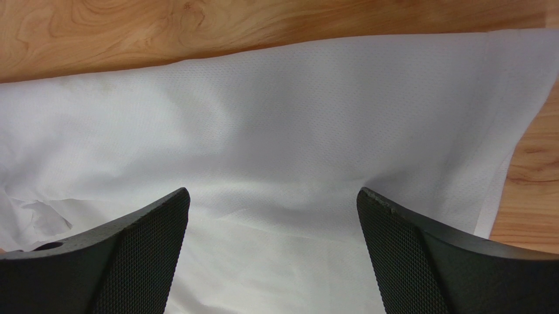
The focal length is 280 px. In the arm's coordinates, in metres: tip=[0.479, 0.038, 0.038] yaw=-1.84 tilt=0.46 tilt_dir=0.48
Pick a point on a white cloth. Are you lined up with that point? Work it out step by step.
White cloth: at (272, 127)
Where the gripper would land: (285, 169)
Offset right in the image ≈ -0.007 m
Offset up in the image ≈ 0.026 m
Image right, in the arm's axes = (cos(yaw), sin(yaw)) = (cos(-1.84), sin(-1.84)) = (-0.266, -0.964)
Image up, in the arm's axes = (-sin(yaw), cos(yaw)) = (0.964, -0.266)
Move = offset right × image right + offset up × image up = -0.007 × (-0.266, -0.964) + 0.026 × (0.964, -0.266) = (0.027, 0.000) m
Goal = tip + move = (0.479, 0.038) + (0.027, 0.000) = (0.506, 0.038) m
Length of the move = √(0.027² + 0.000²) = 0.027 m
Lined up (within 0.02 m)? 0.027 ≥ 0.02, so no
